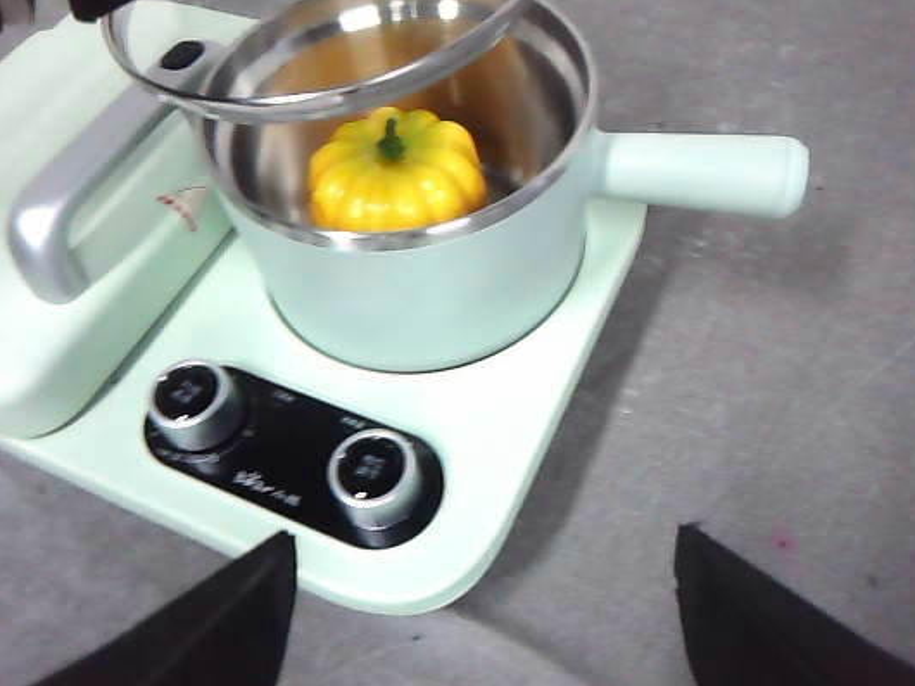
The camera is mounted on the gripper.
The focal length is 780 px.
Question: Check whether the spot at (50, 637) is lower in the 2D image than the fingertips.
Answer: Yes.

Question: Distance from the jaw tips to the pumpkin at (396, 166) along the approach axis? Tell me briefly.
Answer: 23.9 centimetres.

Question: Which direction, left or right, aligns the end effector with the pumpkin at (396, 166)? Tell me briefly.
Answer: Left, judging by the image.

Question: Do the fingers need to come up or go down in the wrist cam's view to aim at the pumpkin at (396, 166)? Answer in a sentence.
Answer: Camera frame says up.

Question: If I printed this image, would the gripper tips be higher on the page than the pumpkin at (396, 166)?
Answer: No.

